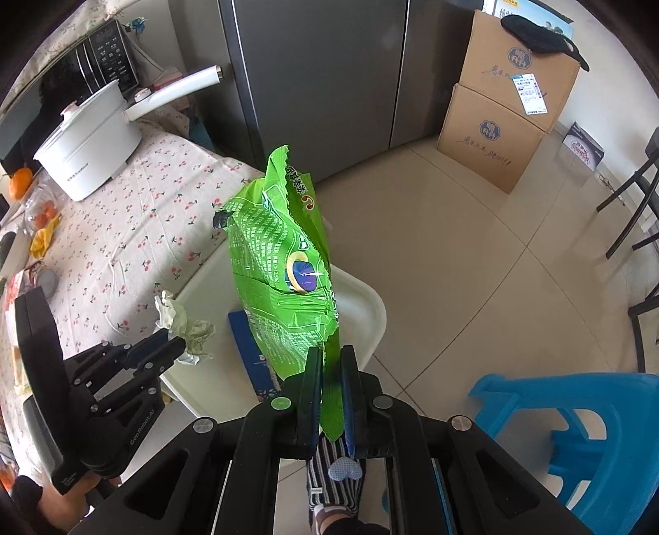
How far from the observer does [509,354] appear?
0.495 metres

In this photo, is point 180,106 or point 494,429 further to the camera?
point 180,106

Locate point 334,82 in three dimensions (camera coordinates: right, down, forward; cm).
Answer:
(0.7, -44.3, 41.0)

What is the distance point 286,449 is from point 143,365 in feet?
0.530

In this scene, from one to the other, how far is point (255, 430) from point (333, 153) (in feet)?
2.153

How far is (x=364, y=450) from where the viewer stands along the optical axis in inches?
2.40

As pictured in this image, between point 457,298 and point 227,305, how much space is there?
500 millimetres

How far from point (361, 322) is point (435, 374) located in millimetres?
309

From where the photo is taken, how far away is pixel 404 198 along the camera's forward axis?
68.2 cm

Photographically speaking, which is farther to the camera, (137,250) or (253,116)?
(253,116)

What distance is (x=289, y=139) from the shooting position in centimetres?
47.2

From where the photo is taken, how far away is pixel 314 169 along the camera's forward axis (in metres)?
0.592

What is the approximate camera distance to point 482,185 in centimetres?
72.3

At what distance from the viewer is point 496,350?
0.501 metres

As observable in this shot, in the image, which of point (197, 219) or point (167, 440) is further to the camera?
point (167, 440)

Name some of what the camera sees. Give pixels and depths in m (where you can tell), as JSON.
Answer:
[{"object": "green bag", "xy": [284, 263], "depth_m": 0.115}, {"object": "grey fridge", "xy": [321, 74], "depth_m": 0.376}, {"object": "blue packet", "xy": [246, 350]}]

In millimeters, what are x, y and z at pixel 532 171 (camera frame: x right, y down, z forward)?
(935, -551, 804)

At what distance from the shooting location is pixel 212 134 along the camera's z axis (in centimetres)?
67.2
